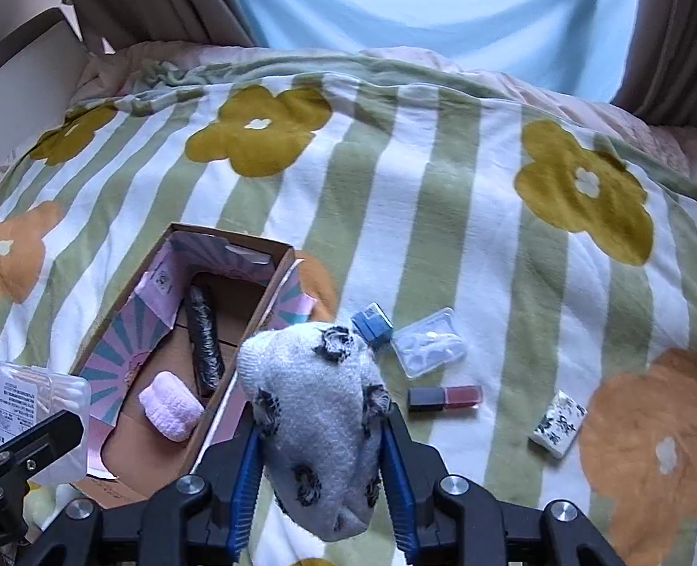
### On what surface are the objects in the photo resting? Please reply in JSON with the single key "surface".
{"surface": "a bed with a striped floral cover"}

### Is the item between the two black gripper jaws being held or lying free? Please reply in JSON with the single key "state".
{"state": "held"}

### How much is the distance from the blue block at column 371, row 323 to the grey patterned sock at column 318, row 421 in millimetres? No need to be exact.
317

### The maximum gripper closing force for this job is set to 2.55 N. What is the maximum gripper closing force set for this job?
The maximum gripper closing force for this job is 2.55 N.

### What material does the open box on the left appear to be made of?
The open box appears to be made of cardboard.

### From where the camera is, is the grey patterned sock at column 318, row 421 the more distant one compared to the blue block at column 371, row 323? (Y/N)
N

